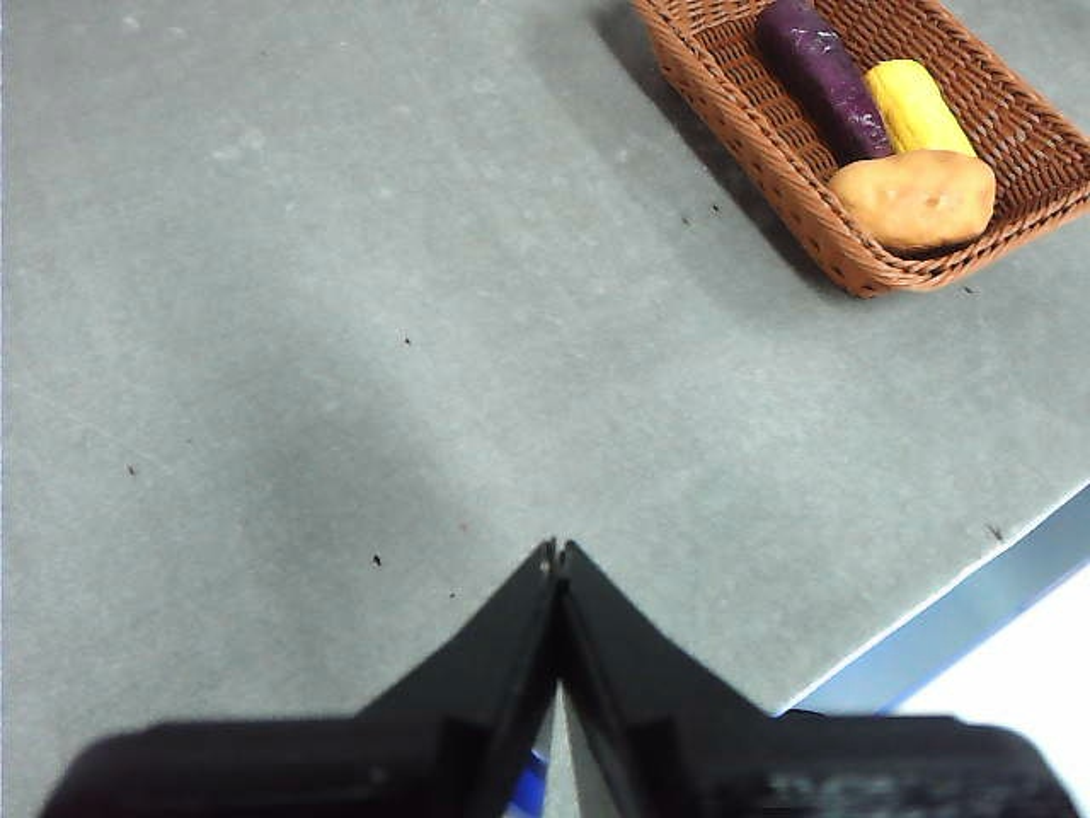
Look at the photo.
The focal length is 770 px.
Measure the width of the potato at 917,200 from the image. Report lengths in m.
A gripper closing on the potato at 917,200 needs an opening of about 0.073 m.
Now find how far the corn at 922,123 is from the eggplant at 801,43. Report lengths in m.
The vector from the eggplant at 801,43 to the corn at 922,123 has a length of 0.091 m.
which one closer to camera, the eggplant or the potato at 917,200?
Of the eggplant and the potato at 917,200, the camera is closer to the potato.
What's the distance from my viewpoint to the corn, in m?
The estimated depth of the corn from the camera is 0.461 m.
